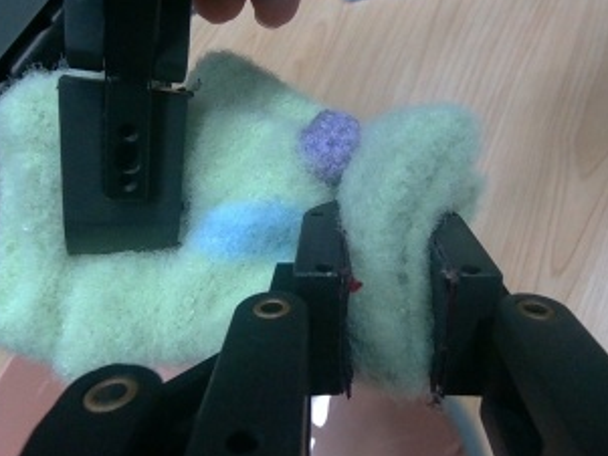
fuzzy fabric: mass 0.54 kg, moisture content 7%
Need to know how much deeper the spot at (390,41) is than the spot at (570,47). Answer: The spot at (390,41) is 2.5 inches farther back.
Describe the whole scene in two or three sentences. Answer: A black gripper is pinching a fold of fuzzy, pale green fabric that has a blue patch and a purple spot on it. Another black gripper-like part rests over the fabric on the left, and fingertips are visible at the top edge. Below is a light wood-grain surface, with a shiny pinkish object partly in view at the bottom.
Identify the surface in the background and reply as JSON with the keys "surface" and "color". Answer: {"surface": "wood-grain", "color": "light brown"}
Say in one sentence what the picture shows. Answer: A black gripper holds part of a fuzzy, pale green piece of fabric above a light wood-grain surface.
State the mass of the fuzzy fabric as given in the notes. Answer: 0.54 kg
I want to know how far the point at pixel (243,226) is from the camera. Answer: I'd say 3.8 inches.
